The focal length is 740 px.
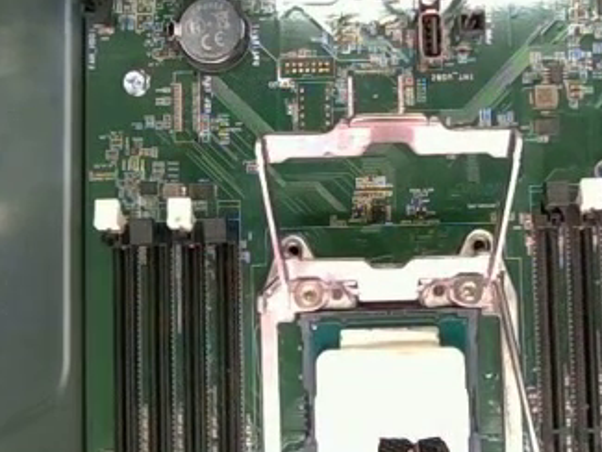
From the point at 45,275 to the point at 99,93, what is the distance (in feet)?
0.187

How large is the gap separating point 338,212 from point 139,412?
0.083m

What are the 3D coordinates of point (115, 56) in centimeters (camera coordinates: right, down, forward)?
(-5.6, -5.2, 22.6)

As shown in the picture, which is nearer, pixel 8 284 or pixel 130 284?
pixel 8 284

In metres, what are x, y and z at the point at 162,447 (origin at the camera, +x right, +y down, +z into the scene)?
(-0.040, 0.064, 0.224)

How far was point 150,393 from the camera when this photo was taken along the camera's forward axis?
22.3 centimetres

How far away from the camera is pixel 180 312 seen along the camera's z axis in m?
0.222

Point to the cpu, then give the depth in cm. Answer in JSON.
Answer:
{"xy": [373, 384], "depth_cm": 21.1}

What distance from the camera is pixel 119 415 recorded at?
223 mm

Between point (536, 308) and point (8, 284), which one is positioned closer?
point (8, 284)

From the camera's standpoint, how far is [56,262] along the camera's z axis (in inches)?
8.48

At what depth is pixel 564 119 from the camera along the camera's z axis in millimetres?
213

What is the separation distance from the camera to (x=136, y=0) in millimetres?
225

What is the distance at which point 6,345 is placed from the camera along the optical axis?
188 millimetres

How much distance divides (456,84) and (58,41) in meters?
0.118

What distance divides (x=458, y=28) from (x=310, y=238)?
77mm

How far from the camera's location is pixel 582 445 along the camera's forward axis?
0.694ft
